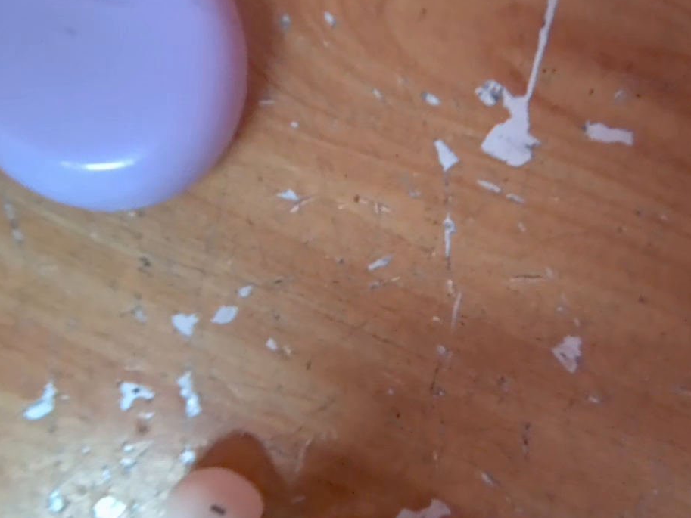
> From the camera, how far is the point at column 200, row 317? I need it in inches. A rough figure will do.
The depth is 4 inches.
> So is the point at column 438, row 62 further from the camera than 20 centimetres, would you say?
no
